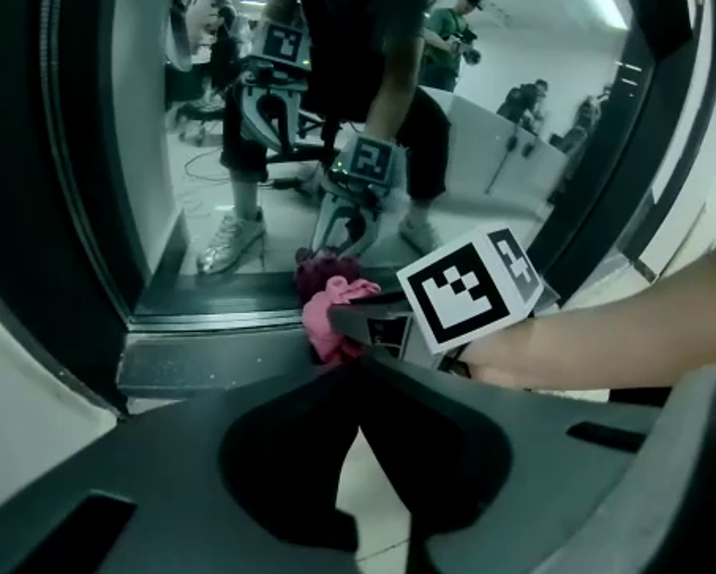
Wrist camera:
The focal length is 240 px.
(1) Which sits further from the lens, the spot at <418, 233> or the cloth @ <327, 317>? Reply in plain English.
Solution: Seen from the camera, of the cloth @ <327, 317> and the spot at <418, 233> the further one is the spot at <418, 233>.
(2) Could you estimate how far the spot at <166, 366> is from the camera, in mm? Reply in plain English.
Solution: From the lens, the spot at <166, 366> is about 225 millimetres away.
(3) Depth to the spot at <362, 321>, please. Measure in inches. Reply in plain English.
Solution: From the viewpoint of this photo, the spot at <362, 321> is 8.8 inches away.
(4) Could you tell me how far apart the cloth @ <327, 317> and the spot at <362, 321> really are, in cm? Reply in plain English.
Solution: Measured in 3D, the distance from the cloth @ <327, 317> to the spot at <362, 321> is 5.3 centimetres.
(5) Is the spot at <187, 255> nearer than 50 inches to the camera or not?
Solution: yes
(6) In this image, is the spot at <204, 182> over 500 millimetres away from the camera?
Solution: yes
